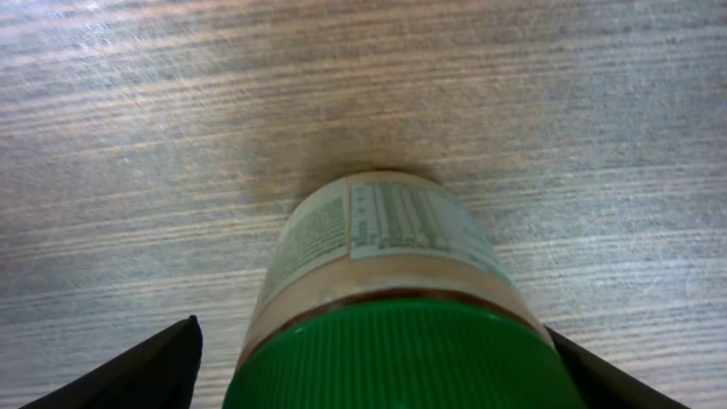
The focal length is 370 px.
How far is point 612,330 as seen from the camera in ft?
0.48

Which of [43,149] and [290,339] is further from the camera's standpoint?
[43,149]

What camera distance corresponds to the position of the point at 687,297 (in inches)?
5.49

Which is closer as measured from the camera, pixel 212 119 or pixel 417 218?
pixel 417 218

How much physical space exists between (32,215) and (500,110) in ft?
0.50

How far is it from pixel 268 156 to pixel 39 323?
0.11m

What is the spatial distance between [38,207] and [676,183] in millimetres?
207

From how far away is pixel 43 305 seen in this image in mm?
135

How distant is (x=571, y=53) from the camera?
0.331 ft

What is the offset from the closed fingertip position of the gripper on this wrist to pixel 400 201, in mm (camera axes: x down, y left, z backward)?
(-35, -10, 3)

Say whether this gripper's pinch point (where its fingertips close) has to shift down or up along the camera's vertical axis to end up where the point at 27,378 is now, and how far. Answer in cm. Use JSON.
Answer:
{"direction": "down", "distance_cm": 3.7}

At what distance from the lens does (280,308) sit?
2.78 inches

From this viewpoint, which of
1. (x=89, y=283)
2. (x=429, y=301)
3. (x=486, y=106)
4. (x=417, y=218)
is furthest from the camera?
(x=89, y=283)

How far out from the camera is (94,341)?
0.468ft

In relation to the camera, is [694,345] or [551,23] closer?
[551,23]

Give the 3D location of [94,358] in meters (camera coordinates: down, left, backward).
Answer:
(0.062, 0.107, -0.147)

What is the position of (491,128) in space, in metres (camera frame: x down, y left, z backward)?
(-0.022, -0.039, -0.110)

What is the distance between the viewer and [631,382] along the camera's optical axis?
0.06 meters

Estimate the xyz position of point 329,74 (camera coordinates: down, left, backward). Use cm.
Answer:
(-3.6, 0.8, -10.2)

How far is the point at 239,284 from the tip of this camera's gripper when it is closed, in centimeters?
5.8

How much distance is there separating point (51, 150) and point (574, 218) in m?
0.17

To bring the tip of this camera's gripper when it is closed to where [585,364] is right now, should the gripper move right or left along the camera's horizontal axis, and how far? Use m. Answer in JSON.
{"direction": "right", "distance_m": 0.043}

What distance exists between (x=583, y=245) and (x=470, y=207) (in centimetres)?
4.5

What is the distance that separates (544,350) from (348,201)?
54 mm

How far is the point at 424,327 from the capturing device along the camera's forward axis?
57mm

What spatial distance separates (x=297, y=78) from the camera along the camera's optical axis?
10.2 cm

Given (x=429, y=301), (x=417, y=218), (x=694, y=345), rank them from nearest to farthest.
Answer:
1. (x=429, y=301)
2. (x=417, y=218)
3. (x=694, y=345)
